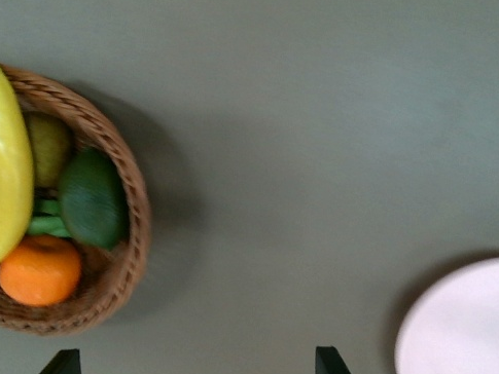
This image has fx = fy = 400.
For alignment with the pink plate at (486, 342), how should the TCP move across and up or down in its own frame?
10.4 in to the right; 3.6 in down.

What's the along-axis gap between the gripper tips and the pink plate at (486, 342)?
~8.0 in.

